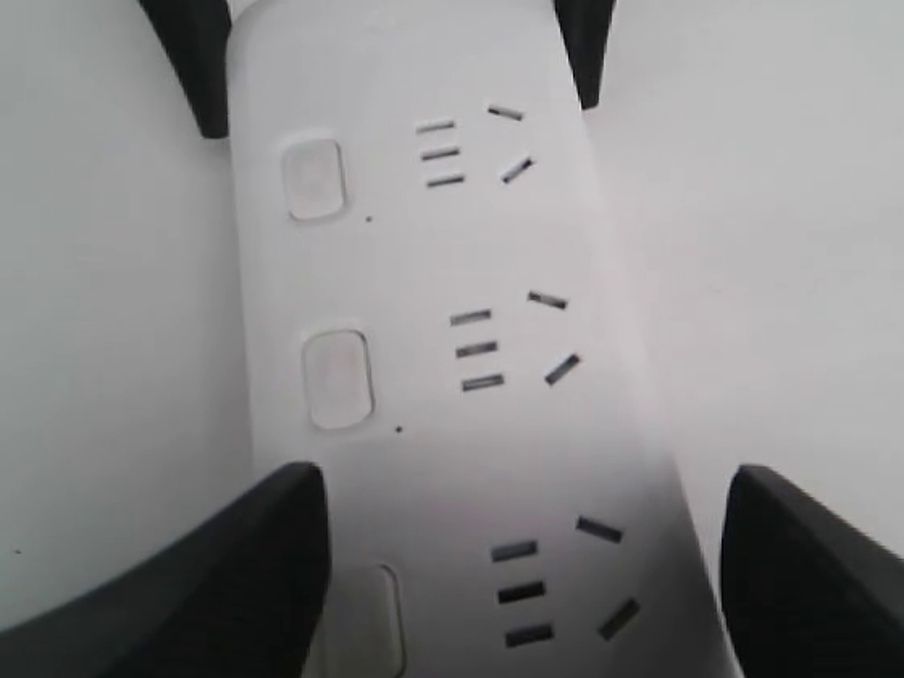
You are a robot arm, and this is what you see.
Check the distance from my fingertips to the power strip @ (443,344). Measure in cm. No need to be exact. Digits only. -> 4
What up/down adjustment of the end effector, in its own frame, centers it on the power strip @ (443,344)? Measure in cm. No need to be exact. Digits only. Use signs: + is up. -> 2
